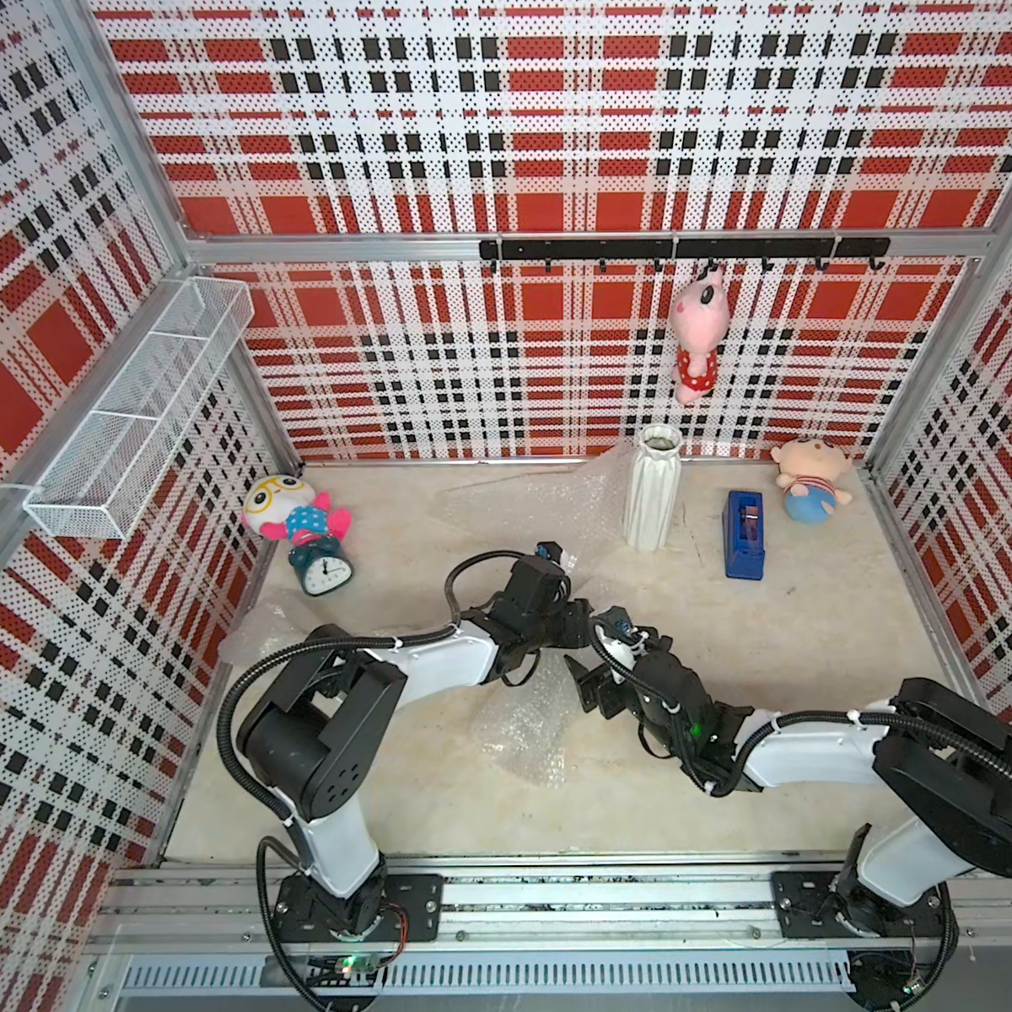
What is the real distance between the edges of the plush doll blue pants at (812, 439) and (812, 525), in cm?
16.2
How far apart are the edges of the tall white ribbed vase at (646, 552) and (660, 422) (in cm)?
23.9
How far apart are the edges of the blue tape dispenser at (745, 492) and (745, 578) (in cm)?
15.2
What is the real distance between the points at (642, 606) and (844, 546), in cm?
39.2
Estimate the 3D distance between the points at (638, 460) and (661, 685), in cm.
40.8
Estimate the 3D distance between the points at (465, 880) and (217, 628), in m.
0.580
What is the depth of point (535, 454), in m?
1.289
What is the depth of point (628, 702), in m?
0.750
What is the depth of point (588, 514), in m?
1.092
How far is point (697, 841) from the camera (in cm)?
80.1
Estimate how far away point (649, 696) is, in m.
0.648
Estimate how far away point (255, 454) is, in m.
1.153
